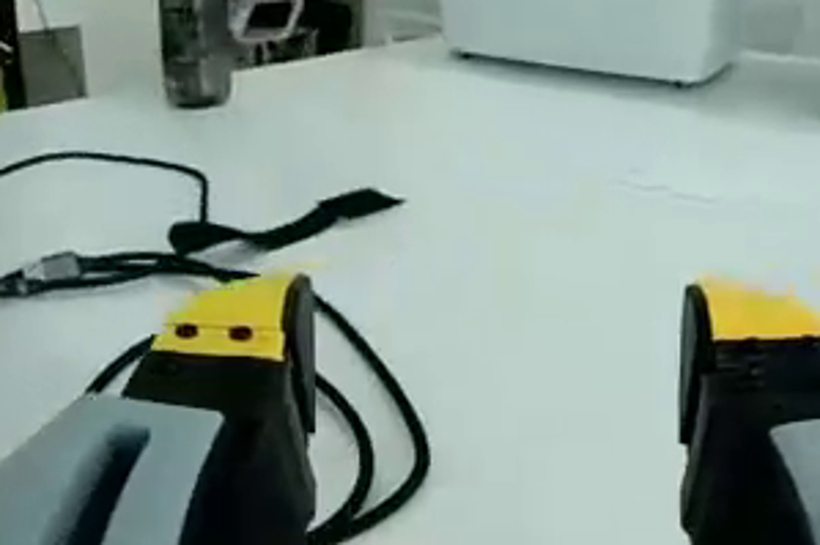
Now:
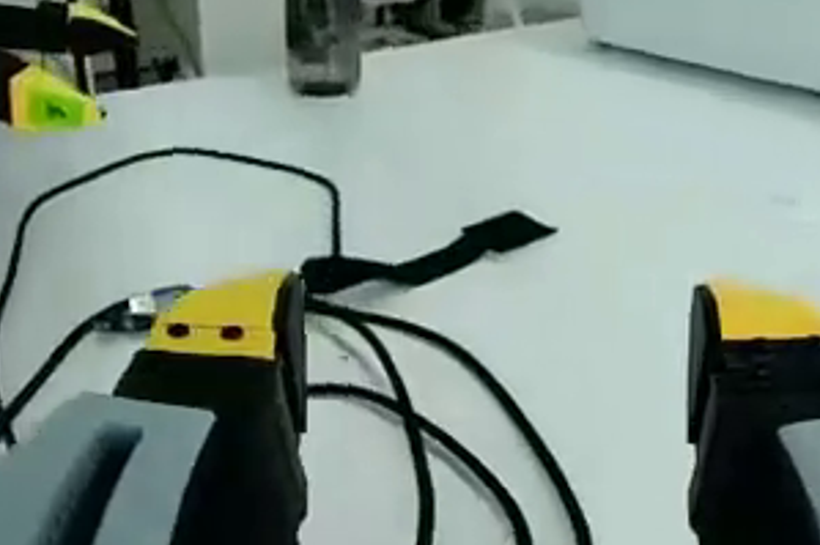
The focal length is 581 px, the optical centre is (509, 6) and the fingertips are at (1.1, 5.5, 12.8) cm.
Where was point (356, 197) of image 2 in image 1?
[224, 185]
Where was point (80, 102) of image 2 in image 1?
out of view
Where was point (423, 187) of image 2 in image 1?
[288, 177]
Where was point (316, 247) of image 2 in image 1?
[183, 219]
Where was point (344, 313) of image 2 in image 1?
[215, 272]
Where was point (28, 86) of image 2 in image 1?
out of view
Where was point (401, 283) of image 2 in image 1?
[259, 245]
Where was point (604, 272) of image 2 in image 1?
[462, 242]
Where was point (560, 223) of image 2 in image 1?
[409, 196]
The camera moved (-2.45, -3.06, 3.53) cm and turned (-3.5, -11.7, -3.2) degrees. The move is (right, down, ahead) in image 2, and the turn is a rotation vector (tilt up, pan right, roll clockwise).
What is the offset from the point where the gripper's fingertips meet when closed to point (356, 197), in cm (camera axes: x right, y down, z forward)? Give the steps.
In image 1: (224, 185)
Lens distortion: too large to triangulate
Depth: about 33.0 cm
Right of the camera: about -9.3 cm
Down from the camera: about 11.6 cm
From the fingertips = (right, down, depth) - fingertips = (-9.3, 11.6, 33.0) - (1.1, 5.5, 12.8) = (-10.4, 6.1, 20.2) cm
Would the fingertips close on that exact spot? no
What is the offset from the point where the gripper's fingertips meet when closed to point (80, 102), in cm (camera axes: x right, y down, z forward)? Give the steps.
In image 1: out of view, so can't triangulate
Depth: about 20.9 cm
Right of the camera: about -19.5 cm
Down from the camera: about 4.4 cm
From the fingertips = (right, down, depth) - fingertips = (-19.5, 4.4, 20.9) - (1.1, 5.5, 12.8) = (-20.6, -1.1, 8.1) cm
Would the fingertips close on that exact spot? no
